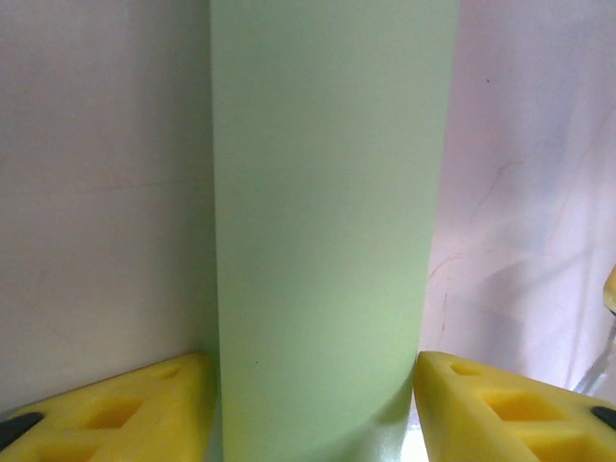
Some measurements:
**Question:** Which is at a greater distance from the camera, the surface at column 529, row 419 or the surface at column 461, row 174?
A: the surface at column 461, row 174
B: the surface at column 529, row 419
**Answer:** A

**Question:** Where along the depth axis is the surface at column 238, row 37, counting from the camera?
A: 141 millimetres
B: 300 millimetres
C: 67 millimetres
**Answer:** C

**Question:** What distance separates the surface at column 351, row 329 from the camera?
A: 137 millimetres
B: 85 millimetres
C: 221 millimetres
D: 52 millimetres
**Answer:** B

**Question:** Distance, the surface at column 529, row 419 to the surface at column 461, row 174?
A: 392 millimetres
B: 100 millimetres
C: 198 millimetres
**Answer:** B

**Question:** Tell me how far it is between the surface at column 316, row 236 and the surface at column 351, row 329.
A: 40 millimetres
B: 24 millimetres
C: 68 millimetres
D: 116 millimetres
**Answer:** B

